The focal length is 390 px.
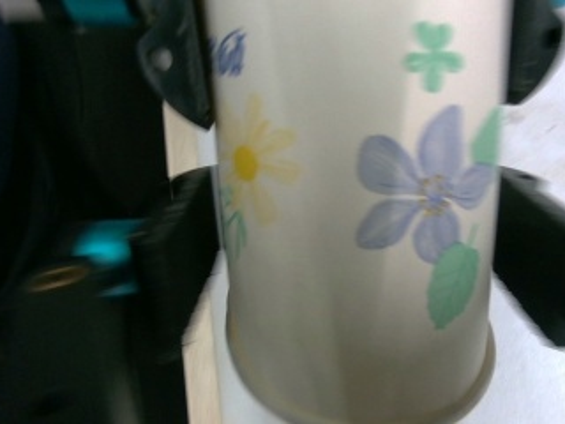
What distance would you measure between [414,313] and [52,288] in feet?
0.22

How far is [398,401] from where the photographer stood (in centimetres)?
8.1

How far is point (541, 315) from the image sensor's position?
7.9 centimetres

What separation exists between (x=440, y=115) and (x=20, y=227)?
11.41 inches

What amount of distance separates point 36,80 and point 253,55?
0.29 metres

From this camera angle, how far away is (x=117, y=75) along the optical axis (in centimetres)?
29.8

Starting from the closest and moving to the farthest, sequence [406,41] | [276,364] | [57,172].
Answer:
[406,41] → [276,364] → [57,172]

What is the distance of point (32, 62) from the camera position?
11.65 inches

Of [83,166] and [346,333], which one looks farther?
[83,166]

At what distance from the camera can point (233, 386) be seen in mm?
164

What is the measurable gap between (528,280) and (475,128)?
0.04 m

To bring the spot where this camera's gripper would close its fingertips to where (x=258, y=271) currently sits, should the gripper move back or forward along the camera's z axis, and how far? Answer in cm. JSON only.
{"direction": "back", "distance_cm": 2.9}

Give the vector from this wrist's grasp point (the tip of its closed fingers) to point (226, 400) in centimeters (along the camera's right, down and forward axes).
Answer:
(-4.2, 7.3, 5.2)

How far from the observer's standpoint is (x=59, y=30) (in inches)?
11.98

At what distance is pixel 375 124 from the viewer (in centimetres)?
6.5

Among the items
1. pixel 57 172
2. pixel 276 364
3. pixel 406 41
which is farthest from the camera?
pixel 57 172

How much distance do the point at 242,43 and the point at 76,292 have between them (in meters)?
0.05

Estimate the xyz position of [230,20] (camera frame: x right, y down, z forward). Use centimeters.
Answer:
(-0.9, -3.4, 7.0)

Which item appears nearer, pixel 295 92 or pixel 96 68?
pixel 295 92

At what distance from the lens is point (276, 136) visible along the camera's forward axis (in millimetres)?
70

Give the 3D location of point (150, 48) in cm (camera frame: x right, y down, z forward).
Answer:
(-2.6, -3.3, 8.0)

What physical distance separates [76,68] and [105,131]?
0.05 metres

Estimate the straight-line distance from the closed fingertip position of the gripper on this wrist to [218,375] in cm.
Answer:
9.5

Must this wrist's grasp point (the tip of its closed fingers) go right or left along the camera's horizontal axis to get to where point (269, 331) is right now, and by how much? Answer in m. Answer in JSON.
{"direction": "left", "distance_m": 0.022}

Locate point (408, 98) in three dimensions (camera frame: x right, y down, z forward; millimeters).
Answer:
(22, -19, 64)

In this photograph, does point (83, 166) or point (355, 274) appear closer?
point (355, 274)

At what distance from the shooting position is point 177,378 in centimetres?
16.5
